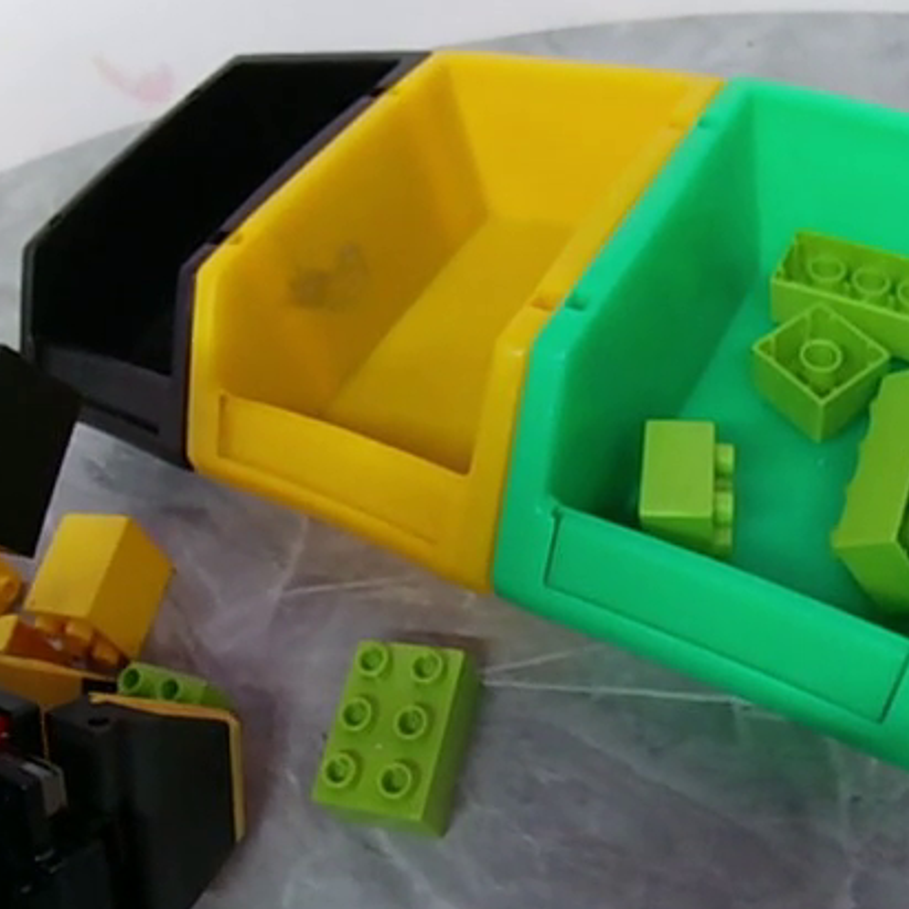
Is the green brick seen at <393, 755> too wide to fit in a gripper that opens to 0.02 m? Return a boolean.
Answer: True
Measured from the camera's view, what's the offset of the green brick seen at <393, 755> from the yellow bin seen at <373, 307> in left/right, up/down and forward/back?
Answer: 0.021 m right; 0.144 m down; 0.096 m back
